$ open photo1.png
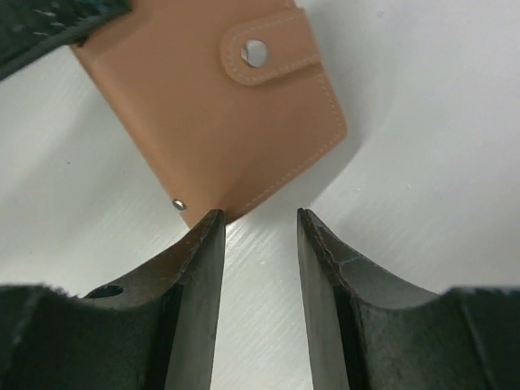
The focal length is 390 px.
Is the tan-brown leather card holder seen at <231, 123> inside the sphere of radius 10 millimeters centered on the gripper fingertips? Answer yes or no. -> No.
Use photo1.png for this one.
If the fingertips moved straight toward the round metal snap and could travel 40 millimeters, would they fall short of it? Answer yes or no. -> Yes.
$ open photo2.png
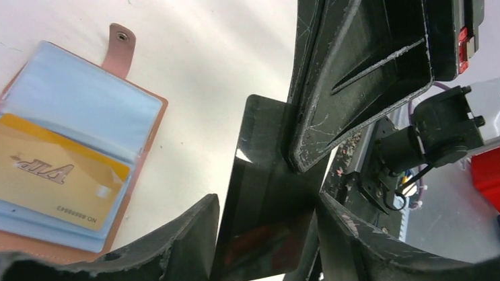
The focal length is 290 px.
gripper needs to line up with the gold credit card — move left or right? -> left
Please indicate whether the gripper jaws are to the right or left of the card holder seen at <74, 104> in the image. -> right
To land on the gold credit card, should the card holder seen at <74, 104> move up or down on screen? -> down
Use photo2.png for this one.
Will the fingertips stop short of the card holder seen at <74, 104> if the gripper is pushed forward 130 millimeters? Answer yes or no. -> No.
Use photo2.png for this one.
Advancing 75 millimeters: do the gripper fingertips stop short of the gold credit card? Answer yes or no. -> No.
